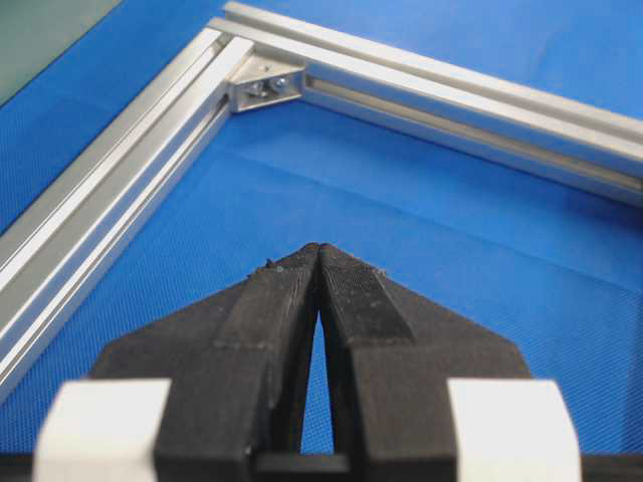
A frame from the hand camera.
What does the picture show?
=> A dark gripper with white patches points at an empty blue surface bordered by silver metal rails.
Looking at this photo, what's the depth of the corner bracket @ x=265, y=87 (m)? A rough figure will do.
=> 0.33 meters
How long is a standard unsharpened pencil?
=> About 19 cm.
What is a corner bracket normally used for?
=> It joins two pieces firmly at an angle.
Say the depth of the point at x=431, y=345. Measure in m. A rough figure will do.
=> 0.08 meters
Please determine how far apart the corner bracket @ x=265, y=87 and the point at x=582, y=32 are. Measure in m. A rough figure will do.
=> 0.21 meters
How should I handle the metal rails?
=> Leave them in place; avoid bumping them.
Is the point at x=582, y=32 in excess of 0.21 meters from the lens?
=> Yes
